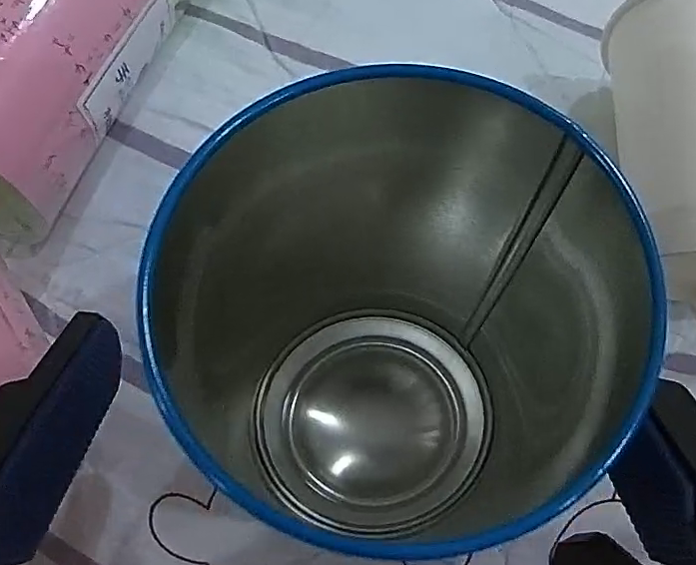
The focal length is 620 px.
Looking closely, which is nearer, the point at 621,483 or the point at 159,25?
the point at 621,483

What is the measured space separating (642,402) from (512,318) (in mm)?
46

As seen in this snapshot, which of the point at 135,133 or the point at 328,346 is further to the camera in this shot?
the point at 135,133

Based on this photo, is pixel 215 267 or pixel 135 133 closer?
pixel 215 267

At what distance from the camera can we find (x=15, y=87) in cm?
14.0

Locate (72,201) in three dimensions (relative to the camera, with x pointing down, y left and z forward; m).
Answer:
(-0.024, 0.091, 0.189)

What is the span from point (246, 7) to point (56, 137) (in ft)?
0.349

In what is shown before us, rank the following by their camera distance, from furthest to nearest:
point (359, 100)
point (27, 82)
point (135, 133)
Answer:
1. point (135, 133)
2. point (27, 82)
3. point (359, 100)

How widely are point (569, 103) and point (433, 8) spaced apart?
6.7cm

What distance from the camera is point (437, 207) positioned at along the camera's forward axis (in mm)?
109

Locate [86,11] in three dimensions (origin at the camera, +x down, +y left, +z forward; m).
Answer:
(-0.075, 0.076, 0.153)

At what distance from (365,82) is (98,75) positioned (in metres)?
0.111

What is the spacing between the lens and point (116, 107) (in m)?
0.178

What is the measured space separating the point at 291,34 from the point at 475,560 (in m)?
0.191

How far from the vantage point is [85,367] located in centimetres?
9.8

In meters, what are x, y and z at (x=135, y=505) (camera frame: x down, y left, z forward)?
(0.065, 0.058, 0.158)

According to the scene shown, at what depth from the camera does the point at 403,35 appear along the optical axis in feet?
0.722

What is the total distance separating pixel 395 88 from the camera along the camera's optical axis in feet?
0.280

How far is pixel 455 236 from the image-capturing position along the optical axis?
11.3 centimetres

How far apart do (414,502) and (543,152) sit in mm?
100

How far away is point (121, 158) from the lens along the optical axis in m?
0.195

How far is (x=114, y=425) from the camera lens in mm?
166

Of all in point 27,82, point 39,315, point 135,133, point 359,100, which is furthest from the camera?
point 135,133
